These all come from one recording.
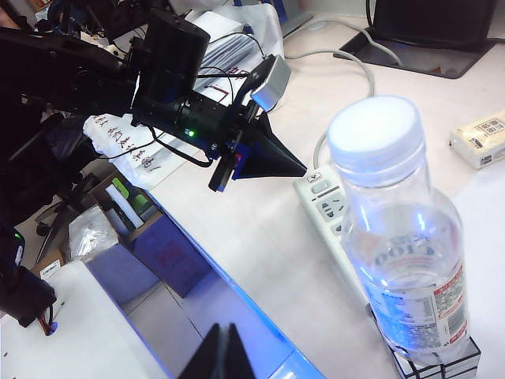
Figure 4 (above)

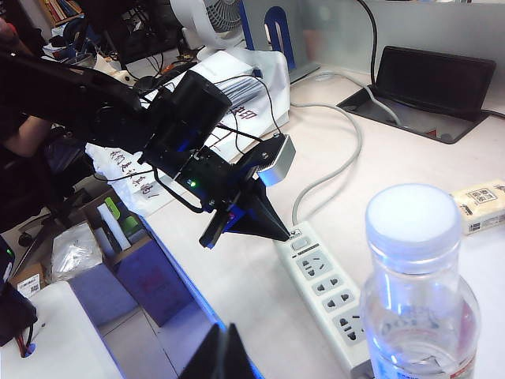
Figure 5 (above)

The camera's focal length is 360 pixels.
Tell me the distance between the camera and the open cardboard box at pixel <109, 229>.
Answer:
Around 134.9 centimetres.
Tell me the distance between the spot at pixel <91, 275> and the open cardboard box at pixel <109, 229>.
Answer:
My estimate is 17.7 centimetres.
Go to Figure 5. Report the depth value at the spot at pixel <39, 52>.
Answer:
Roughly 201.6 centimetres.
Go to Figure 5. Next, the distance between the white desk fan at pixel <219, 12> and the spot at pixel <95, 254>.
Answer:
Approximately 96.1 centimetres.
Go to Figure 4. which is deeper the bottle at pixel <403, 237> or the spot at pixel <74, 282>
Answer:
The spot at pixel <74, 282> is farther.
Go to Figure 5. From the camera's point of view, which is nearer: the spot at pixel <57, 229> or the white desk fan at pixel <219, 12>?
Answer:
The white desk fan at pixel <219, 12>, it seems.
